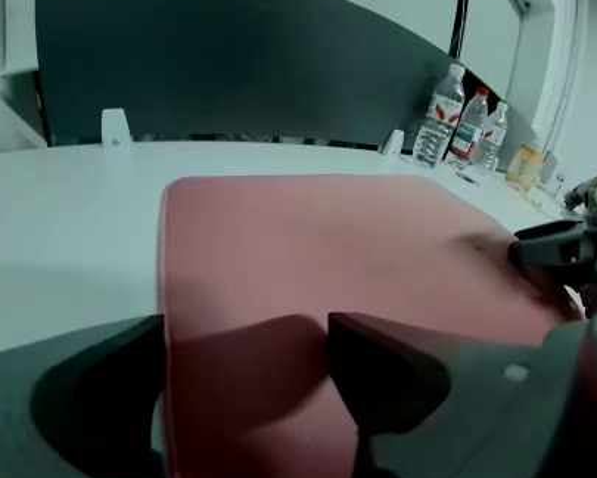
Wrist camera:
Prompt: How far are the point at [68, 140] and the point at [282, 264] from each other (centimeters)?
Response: That's roughly 37.3 centimeters.

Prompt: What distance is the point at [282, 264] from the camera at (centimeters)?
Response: It's about 15.5 centimeters away.

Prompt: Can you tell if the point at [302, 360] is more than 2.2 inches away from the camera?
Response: yes

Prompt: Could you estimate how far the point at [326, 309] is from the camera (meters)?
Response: The camera is 0.137 meters from the point at [326, 309].

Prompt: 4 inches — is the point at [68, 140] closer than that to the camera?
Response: no

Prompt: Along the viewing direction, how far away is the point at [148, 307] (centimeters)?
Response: 10.4 centimeters from the camera.

